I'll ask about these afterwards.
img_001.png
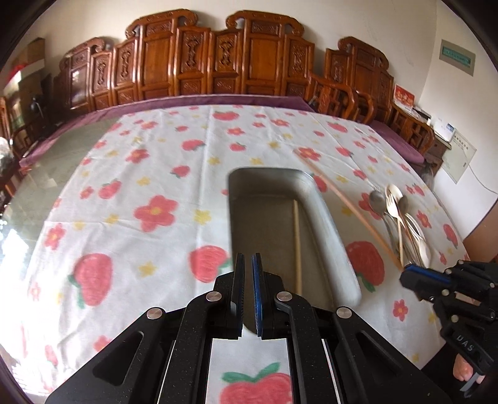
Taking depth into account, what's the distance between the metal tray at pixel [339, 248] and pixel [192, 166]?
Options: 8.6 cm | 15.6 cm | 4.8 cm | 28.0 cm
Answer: 28.0 cm
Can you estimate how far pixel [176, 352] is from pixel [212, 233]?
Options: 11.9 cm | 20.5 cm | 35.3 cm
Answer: 20.5 cm
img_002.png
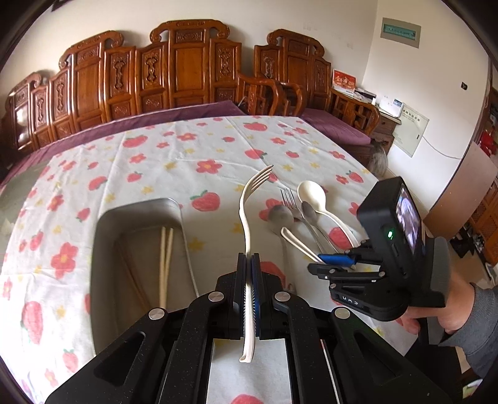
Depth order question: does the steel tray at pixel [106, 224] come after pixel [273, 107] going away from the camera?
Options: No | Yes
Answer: No
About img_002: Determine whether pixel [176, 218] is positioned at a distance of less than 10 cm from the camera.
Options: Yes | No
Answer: No
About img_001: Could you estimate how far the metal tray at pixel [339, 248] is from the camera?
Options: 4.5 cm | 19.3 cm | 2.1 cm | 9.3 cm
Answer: 19.3 cm
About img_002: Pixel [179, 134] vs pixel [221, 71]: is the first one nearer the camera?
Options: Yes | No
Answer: Yes
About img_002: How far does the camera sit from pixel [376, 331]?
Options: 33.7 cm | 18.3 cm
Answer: 18.3 cm
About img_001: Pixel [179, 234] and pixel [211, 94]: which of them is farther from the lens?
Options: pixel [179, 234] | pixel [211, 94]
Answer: pixel [211, 94]
